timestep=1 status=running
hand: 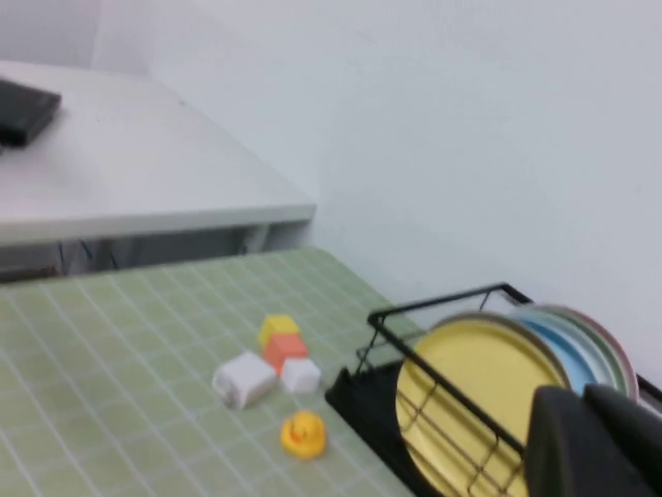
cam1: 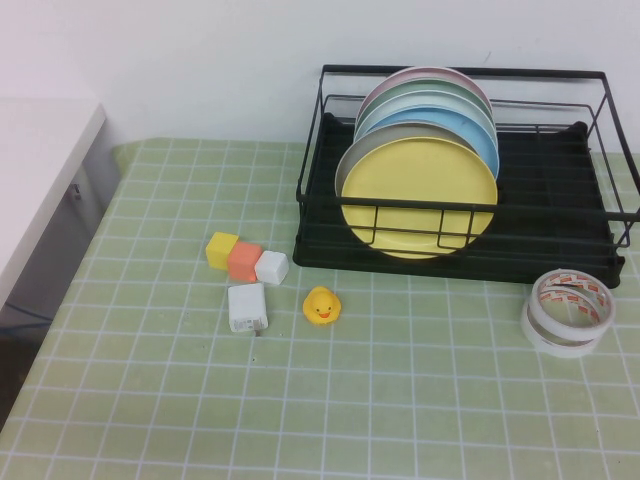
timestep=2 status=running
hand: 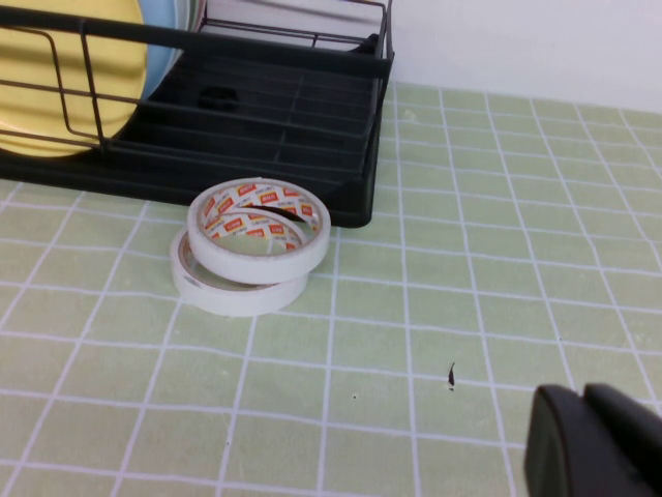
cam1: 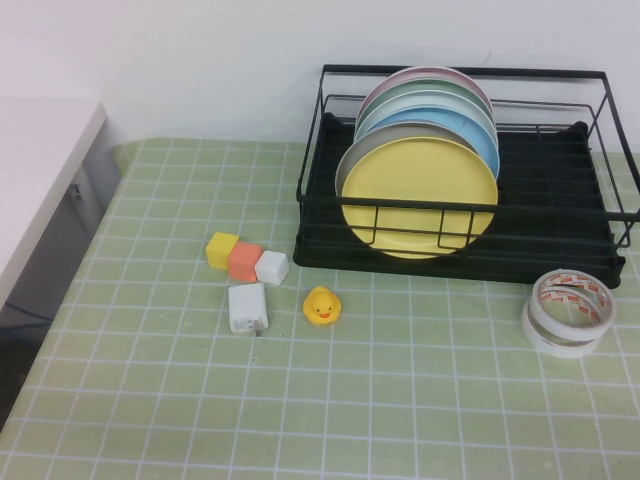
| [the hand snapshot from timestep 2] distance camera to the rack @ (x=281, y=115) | 56 cm |
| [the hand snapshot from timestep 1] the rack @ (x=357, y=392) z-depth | 69 cm |
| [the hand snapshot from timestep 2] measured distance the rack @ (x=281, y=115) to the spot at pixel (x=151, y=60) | 13 cm |
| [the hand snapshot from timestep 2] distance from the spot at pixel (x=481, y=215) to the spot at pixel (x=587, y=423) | 43 cm |
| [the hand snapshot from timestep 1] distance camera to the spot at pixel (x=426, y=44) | 88 cm |
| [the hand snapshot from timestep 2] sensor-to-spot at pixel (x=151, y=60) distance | 46 cm |
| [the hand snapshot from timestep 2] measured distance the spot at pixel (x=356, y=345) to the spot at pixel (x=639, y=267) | 24 cm |
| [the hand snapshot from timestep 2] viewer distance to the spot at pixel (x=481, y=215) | 51 cm |
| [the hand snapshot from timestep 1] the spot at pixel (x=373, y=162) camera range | 99 cm |
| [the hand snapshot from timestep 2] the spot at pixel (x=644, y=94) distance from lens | 69 cm |
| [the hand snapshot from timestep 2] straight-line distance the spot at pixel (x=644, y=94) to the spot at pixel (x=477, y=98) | 19 cm |
